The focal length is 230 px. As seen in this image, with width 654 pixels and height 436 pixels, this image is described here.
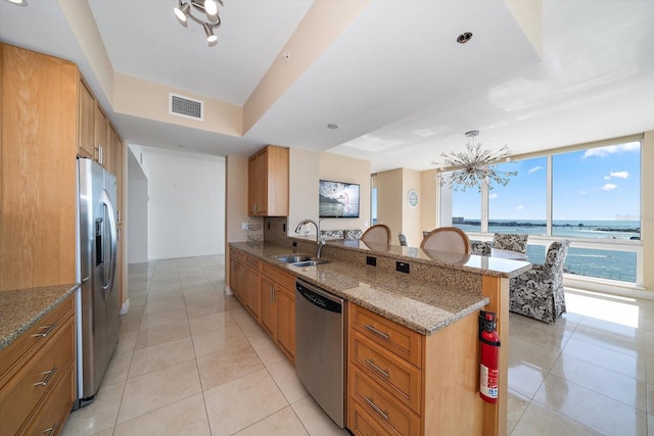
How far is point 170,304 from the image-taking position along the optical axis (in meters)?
3.42

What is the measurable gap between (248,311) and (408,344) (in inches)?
102

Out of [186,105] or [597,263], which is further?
[597,263]

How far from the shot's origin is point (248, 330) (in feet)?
8.83

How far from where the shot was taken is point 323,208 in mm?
4789

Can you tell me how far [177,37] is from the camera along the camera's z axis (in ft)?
6.17

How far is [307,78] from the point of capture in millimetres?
1737

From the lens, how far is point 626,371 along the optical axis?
1994 mm

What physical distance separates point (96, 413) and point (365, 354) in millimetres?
1868

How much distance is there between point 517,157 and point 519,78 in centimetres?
370

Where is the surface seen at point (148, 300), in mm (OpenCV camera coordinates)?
(-2748, 1276, 3572)

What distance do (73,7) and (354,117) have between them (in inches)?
82.1

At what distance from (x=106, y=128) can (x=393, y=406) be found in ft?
11.3

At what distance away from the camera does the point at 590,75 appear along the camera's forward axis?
2.38 metres

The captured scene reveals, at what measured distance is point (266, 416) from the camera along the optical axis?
1545mm

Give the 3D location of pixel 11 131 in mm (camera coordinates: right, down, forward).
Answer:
(-1934, -533, 1422)

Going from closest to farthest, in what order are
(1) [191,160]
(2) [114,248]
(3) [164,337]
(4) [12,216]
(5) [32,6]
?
(5) [32,6], (4) [12,216], (2) [114,248], (3) [164,337], (1) [191,160]

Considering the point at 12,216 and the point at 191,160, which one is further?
the point at 191,160

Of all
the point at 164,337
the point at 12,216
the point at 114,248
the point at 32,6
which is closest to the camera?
the point at 32,6

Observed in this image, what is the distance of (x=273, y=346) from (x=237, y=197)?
8.36 feet

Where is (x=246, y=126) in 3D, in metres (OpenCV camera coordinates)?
(-0.99, -1.14, 2.86)

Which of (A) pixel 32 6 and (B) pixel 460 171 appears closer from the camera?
(A) pixel 32 6

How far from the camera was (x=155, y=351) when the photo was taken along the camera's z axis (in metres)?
2.25
